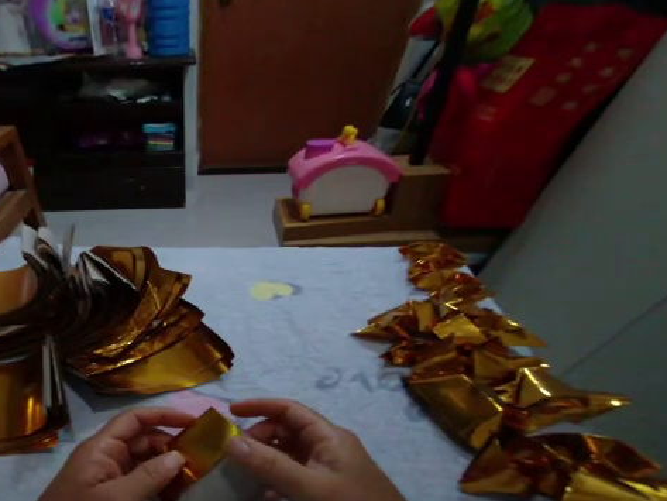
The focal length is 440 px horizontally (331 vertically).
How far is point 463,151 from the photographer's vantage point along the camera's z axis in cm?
122.2

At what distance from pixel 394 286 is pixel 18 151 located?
3.051 ft

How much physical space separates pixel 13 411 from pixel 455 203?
1.173 meters

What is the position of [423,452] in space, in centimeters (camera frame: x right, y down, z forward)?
(7.2, 20.5, 35.5)

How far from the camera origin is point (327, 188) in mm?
1153

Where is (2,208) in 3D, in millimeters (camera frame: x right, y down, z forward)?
(-701, -153, 839)

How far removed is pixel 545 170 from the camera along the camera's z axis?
1.184 meters

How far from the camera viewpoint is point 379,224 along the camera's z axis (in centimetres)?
129.2

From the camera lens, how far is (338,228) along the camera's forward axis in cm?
126.2

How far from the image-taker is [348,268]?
0.617m

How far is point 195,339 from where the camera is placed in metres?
0.408

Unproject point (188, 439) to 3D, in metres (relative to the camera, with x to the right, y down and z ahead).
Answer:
(-0.086, 0.163, 0.257)

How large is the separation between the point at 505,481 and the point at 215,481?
0.201 metres

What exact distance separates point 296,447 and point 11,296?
30.4cm

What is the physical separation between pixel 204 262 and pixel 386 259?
0.234 m

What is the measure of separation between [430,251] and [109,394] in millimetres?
471

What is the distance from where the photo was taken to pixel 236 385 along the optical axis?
1.237 ft

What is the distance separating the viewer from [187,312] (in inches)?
16.98
